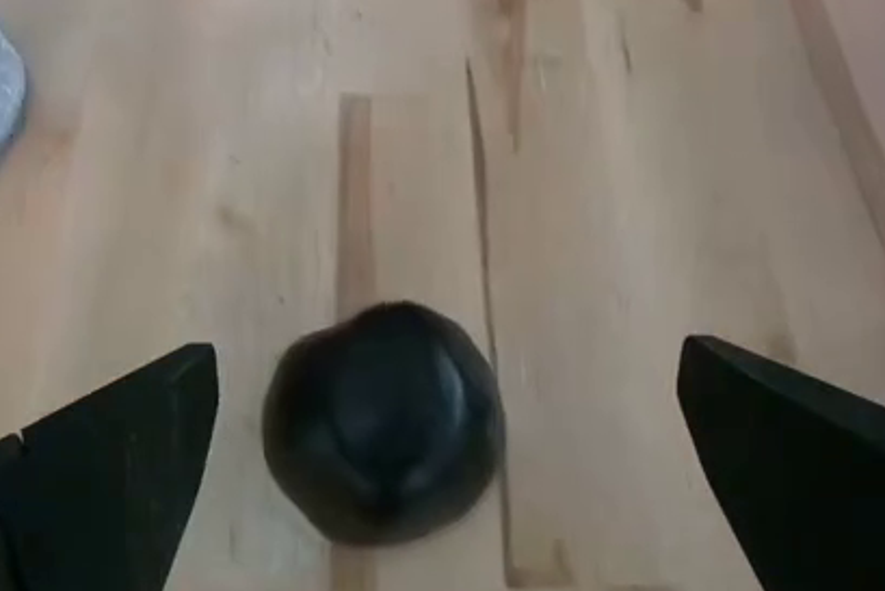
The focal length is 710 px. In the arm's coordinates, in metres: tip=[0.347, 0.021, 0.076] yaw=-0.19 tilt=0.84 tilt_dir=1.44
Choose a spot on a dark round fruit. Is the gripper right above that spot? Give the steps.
Dark round fruit: pixel (379, 442)
Where the gripper would land: (462, 438)
Offset right in the picture ≈ -0.017 m
Offset up in the picture ≈ -0.002 m
Picture right, in the arm's axes = (cos(yaw), sin(yaw)) = (cos(-0.19), sin(-0.19)) = (0.982, -0.189)
Picture up, in the arm's axes = (-sin(yaw), cos(yaw)) = (0.189, 0.982)
Move = offset right × picture right + offset up × picture up = -0.017 × (0.982, -0.189) + (-0.002) × (0.189, 0.982) = (-0.017, 0.001) m
New position = tip + move = (0.347, 0.021) + (-0.017, 0.001) = (0.330, 0.022) m
Distance to move = √((-0.017)² + 0.001²) = 0.017 m
Lined up (within 0.02 m)? 0.017 < 0.02, so yes
